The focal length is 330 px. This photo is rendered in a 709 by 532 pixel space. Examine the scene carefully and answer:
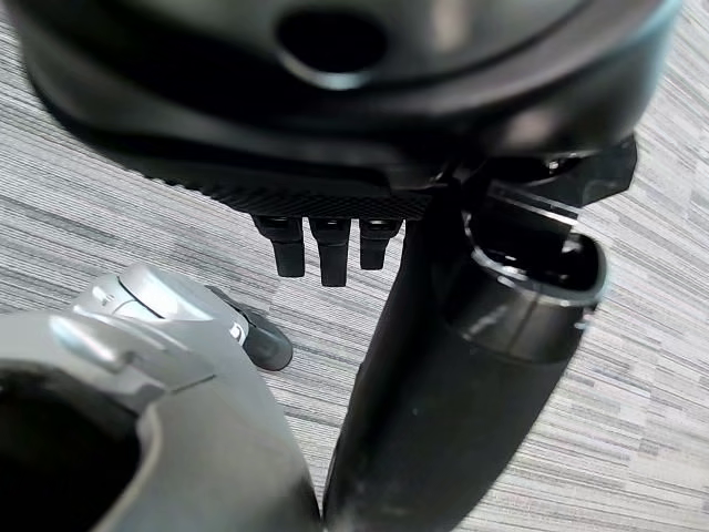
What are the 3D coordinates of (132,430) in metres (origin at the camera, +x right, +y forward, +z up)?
(-0.065, 0.093, -0.041)

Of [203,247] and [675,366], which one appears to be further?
[675,366]

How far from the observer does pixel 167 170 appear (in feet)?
0.212

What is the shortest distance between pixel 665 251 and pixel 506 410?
0.951 metres

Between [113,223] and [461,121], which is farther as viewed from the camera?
[113,223]

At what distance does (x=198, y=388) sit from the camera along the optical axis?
0.110 m

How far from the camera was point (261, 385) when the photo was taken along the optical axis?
0.158 m

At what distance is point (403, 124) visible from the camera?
0.181 feet

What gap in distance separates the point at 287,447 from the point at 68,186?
1.796ft

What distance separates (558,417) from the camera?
71.0 cm

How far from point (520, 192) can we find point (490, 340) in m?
0.029

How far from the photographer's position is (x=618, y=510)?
2.513 feet

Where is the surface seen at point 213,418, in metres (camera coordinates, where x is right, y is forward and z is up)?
(-0.049, 0.105, -0.043)

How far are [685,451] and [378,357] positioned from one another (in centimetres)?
113.3

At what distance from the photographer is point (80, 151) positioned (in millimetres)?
469

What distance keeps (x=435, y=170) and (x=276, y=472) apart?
0.108m

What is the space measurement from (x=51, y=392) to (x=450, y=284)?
11.7cm

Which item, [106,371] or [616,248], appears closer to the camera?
[106,371]

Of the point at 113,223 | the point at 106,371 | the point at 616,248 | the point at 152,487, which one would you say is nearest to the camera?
the point at 152,487

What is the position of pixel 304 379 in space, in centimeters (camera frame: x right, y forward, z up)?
(-10.9, 56.2, -16.6)

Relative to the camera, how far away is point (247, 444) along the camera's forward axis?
11.1cm

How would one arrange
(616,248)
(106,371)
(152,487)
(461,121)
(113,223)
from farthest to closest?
(616,248) → (113,223) → (106,371) → (152,487) → (461,121)

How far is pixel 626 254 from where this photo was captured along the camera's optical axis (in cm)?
73.9
